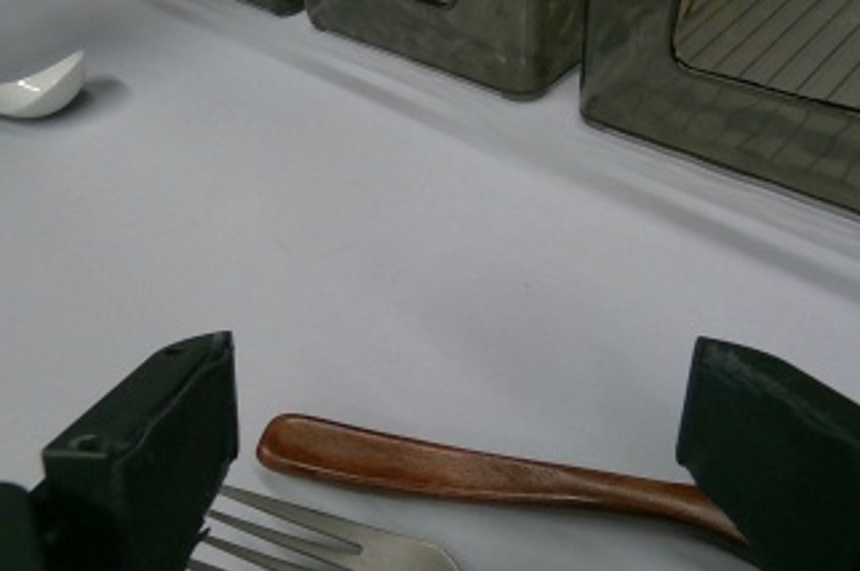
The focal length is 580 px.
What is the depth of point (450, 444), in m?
0.148
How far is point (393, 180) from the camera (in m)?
0.218
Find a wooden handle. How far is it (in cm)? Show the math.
Location: (311, 446)
Opposite edges: (499, 503), (508, 456)
Size in pixels = sqrt((508 - 499)**2 + (503 - 456)**2) = 48 px
True size ~ 1.1 cm
Distance from the camera = focal length * true size / size in pixels = 580 * 1.1 / 48 = 13.3 cm
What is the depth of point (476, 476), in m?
0.136
